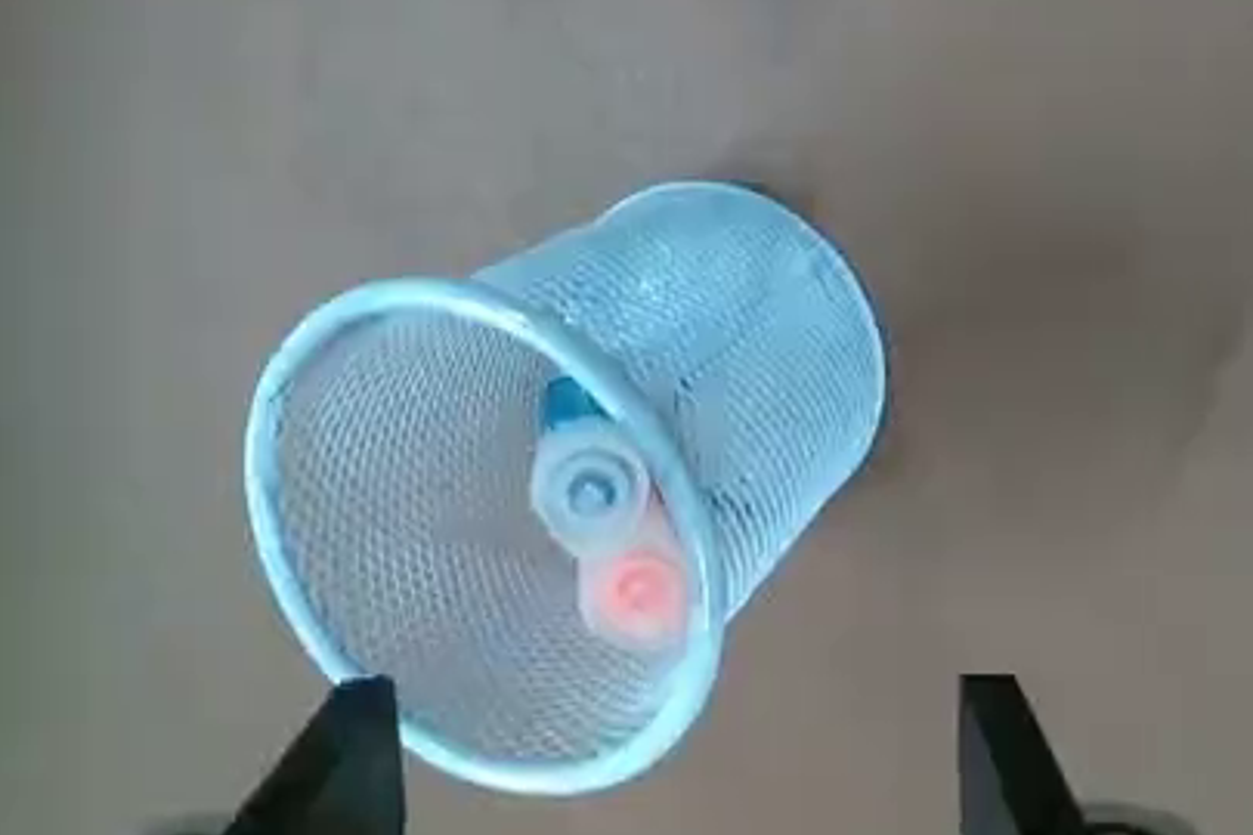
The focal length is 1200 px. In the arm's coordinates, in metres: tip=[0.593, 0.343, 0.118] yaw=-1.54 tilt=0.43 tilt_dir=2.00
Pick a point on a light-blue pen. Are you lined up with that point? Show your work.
Light-blue pen: pixel (586, 480)
Going straight down, the gripper lands at: (926, 395)
Offset right in the picture ~ -0.030 m
Offset up in the picture ~ 0.015 m, ignoring height (the point only appears below the landing spot because of the viewpoint)
Picture right, in the arm's axes = (cos(yaw), sin(yaw)) = (cos(-1.54), sin(-1.54)) = (0.031, -1.000)
Picture up, in the arm's axes = (-sin(yaw), cos(yaw)) = (1.000, 0.031)
Move = offset right * picture right + offset up * picture up = -0.030 * (0.031, -1.000) + 0.015 * (1.000, 0.031) = (0.014, 0.030) m
New position = tip + move = (0.593, 0.343) + (0.014, 0.030) = (0.607, 0.373) m
Length of the move = sqrt(0.014**2 + 0.030**2) = 0.033 m
Lined up (within 0.02 m)? 0.033 >= 0.02, so no
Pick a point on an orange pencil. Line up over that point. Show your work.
Orange pencil: pixel (635, 592)
Going straight down, the gripper lands at: (926, 395)
Offset right in the picture ~ -0.021 m
Offset up in the picture ~ -0.002 m
Picture right, in the arm's axes = (cos(yaw), sin(yaw)) = (cos(-1.54), sin(-1.54)) = (0.031, -1.000)
Picture up, in the arm's axes = (-sin(yaw), cos(yaw)) = (1.000, 0.031)
Move = offset right * picture right + offset up * picture up = -0.021 * (0.031, -1.000) + (-0.002) * (1.000, 0.031) = (-0.003, 0.021) m
New position = tip + move = (0.593, 0.343) + (-0.003, 0.021) = (0.590, 0.364) m
Length of the move = sqrt((-0.003)**2 + 0.021**2) = 0.021 m
Lined up before the move (within 0.02 m)? 0.021 >= 0.02, so no
